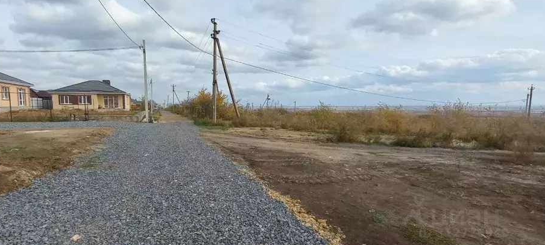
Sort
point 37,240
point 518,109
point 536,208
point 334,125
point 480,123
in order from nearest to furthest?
point 37,240 → point 536,208 → point 480,123 → point 334,125 → point 518,109

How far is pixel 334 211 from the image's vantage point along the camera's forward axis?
472 centimetres

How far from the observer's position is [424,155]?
11574mm

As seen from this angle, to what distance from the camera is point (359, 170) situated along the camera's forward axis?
808 cm

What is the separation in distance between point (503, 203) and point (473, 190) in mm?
819

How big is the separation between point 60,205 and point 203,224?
212 centimetres

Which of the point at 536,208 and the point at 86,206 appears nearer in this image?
the point at 86,206

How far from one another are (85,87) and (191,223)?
3613cm

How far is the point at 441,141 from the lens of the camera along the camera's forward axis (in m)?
14.8

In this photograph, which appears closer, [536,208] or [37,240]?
[37,240]

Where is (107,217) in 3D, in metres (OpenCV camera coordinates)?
(-2.08, 1.19, 3.68)

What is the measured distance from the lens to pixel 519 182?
7390mm

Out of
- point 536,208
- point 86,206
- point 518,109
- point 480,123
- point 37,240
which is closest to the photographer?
point 37,240

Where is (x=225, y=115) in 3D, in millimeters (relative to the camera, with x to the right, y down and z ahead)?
(-3826, -533, 23863)

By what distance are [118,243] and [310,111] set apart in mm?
22761

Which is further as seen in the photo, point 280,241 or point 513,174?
point 513,174

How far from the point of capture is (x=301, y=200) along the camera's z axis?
17.1 ft

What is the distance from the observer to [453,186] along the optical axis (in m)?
6.77

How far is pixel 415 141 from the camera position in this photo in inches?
560

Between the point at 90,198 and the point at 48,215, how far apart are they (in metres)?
0.74

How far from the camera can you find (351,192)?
5918 mm

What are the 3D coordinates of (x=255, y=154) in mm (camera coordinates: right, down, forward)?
(-557, 1057, 9849)

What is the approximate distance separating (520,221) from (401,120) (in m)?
16.5
